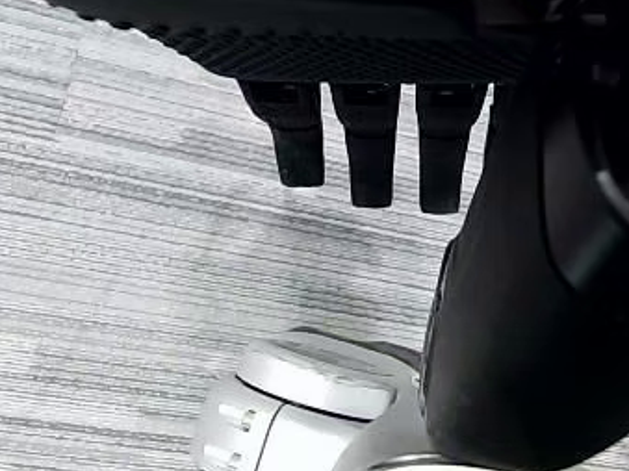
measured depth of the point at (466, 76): 3.0 inches
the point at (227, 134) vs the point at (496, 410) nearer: the point at (496, 410)
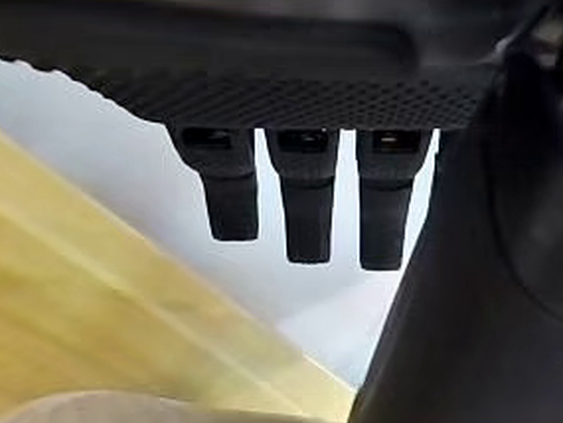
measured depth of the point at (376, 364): 2.9 inches
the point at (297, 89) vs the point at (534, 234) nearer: the point at (534, 234)
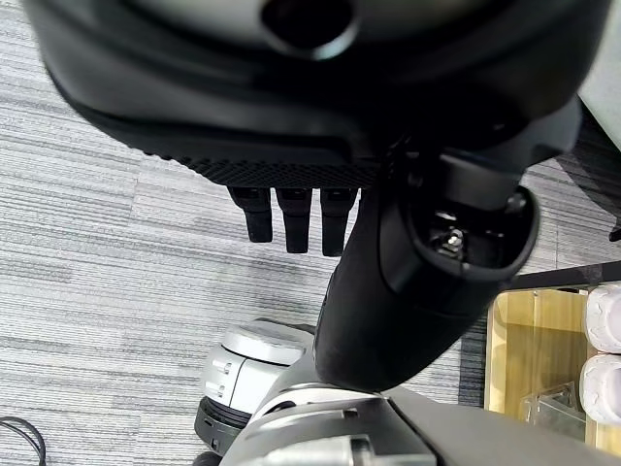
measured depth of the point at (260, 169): 2.8 inches
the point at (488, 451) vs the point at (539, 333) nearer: the point at (488, 451)
